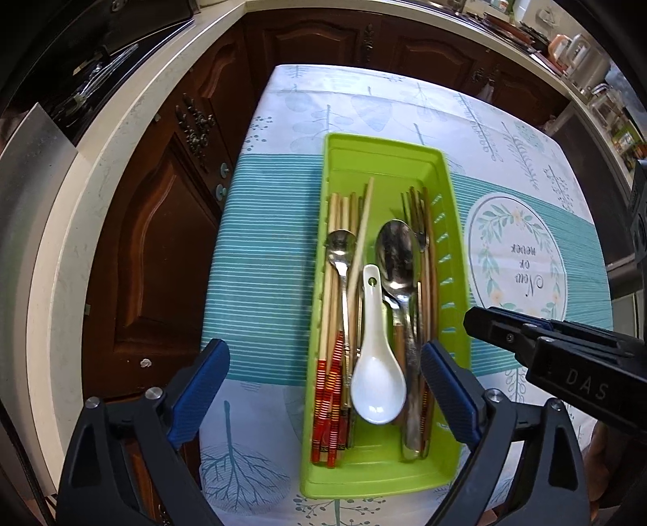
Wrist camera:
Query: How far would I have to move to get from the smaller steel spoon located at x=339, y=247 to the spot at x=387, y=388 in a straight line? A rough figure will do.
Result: 12 cm.
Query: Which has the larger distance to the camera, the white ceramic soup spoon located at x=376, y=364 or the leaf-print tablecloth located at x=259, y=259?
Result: The leaf-print tablecloth.
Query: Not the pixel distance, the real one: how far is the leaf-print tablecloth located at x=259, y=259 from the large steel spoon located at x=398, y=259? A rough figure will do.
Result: 12 cm.
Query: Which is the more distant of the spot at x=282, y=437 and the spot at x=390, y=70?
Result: The spot at x=390, y=70.
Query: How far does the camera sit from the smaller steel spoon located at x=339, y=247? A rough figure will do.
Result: 20 cm.
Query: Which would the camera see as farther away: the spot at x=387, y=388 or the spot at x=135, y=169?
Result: The spot at x=135, y=169.
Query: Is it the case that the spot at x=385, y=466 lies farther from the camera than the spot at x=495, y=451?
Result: Yes.
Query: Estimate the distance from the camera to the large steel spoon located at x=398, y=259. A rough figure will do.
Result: 19 cm.
